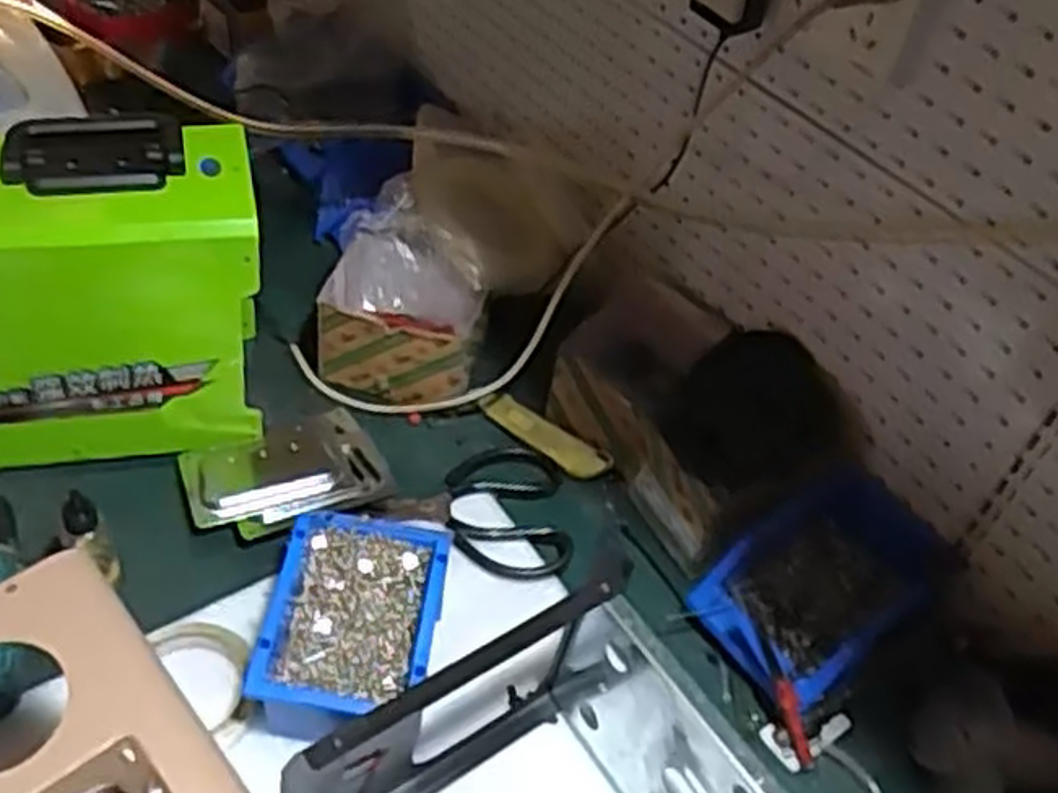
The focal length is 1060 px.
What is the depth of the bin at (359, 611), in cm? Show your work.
Opposite edges: (366, 516), (313, 738)
Real size: about 16.4 cm
Apparent size = sqrt((366 - 313)^2 + (738 - 516)^2) = 228 px
Depth = focal length * real size / apparent size = 1060 * 16.4 / 228 = 76.2 cm
